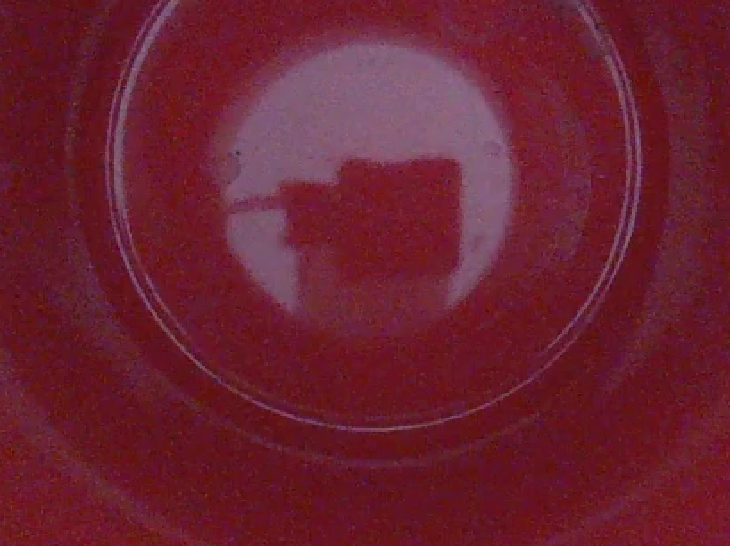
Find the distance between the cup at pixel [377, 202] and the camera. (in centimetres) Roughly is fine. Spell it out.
eleven centimetres

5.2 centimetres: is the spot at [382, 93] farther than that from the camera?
yes

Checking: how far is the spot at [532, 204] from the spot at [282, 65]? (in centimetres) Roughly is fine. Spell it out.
four centimetres

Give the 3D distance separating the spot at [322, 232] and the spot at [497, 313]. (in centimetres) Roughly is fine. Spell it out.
three centimetres

